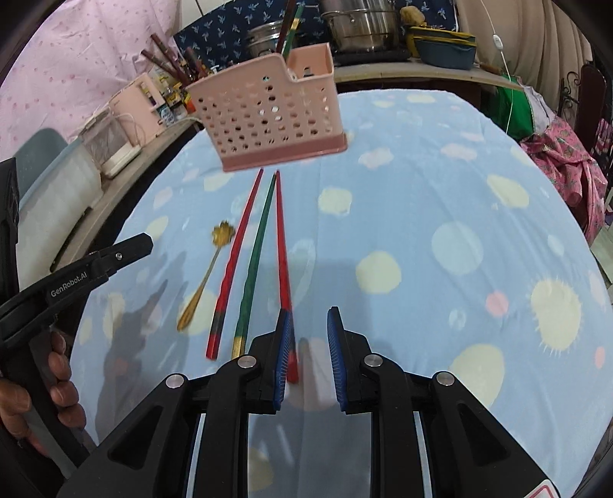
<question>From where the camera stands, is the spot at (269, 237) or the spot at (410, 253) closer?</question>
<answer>Looking at the spot at (269, 237) and the spot at (410, 253), the camera sits closer to the spot at (410, 253).</answer>
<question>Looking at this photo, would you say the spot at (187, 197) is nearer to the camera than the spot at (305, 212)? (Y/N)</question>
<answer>N</answer>
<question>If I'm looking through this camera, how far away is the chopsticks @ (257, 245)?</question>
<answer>Seen from the camera, the chopsticks @ (257, 245) lies at a depth of 21.5 centimeters.</answer>
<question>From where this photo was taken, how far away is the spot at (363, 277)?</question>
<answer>The estimated depth of the spot at (363, 277) from the camera is 17.0 centimeters.</answer>
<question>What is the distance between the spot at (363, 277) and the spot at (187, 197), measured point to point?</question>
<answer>The straight-line distance between the spot at (363, 277) and the spot at (187, 197) is 28.3 centimeters.</answer>
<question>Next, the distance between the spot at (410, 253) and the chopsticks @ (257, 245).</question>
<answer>The real-world distance between the spot at (410, 253) and the chopsticks @ (257, 245) is approximately 13.3 centimeters.</answer>
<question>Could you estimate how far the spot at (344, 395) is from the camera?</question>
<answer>In this image, the depth of the spot at (344, 395) is roughly 6.7 centimeters.</answer>
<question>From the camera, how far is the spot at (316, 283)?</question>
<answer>From the viewpoint of this photo, the spot at (316, 283) is 17.8 centimeters away.</answer>
